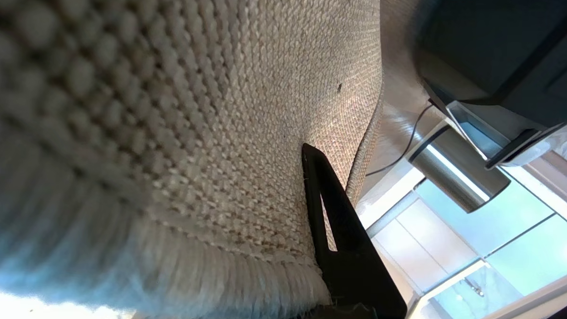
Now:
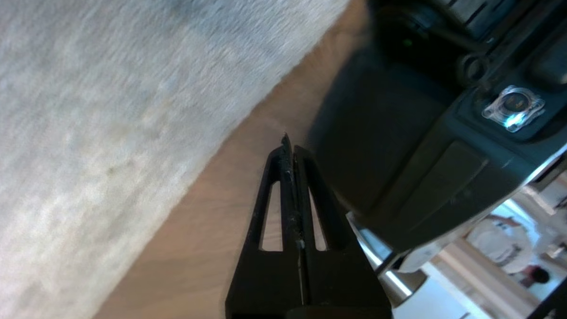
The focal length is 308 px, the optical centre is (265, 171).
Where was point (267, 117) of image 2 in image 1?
out of view
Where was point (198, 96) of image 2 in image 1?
out of view
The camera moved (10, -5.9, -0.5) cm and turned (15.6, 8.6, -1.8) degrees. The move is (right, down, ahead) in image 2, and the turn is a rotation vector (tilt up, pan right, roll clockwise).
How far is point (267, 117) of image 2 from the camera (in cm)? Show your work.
In image 1: out of view, so can't triangulate
Depth by eye ≈ 39.1 cm
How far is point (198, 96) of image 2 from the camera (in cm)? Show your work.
In image 1: out of view, so can't triangulate
Depth by eye ≈ 29.3 cm
